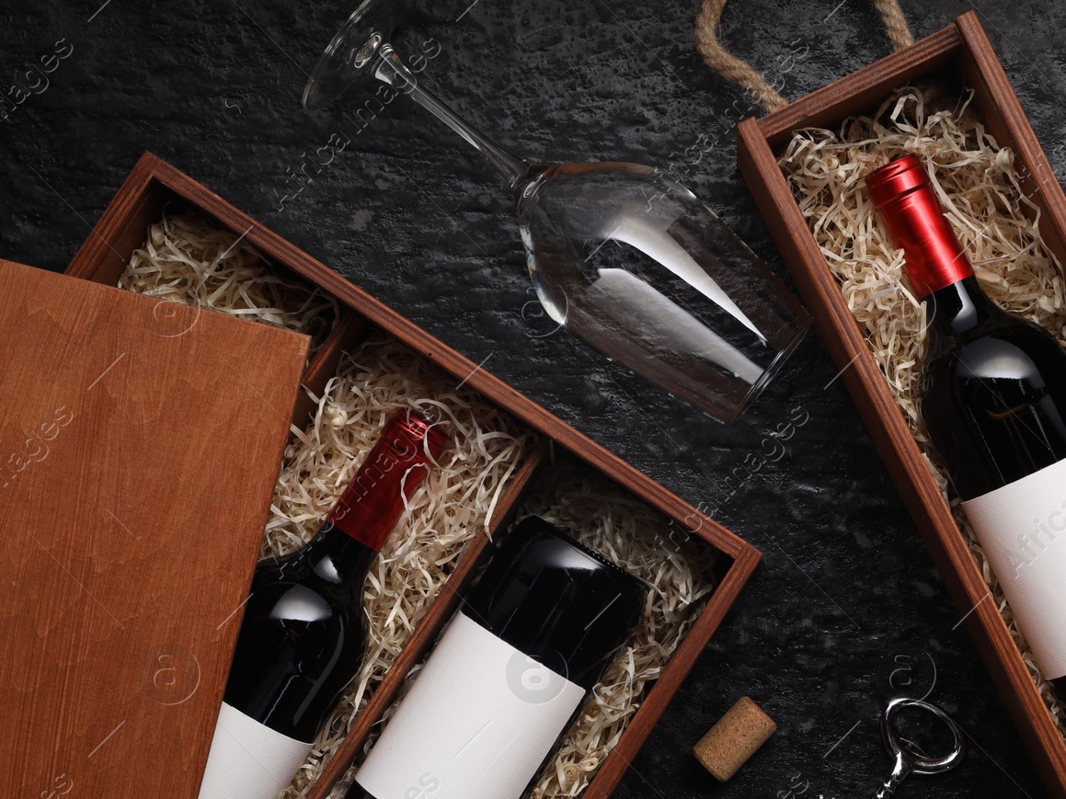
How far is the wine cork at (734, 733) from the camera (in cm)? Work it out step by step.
Endpoints: (762, 709), (705, 768)
Real span ≈ 3.9 cm
Apparent span = √((762 − 705)² + (768 − 709)²) = 82 px
Focal length ≈ 2100 px
Distance = focal length × real span / apparent span = 2100 × 3.9 / 82 = 99.9 cm
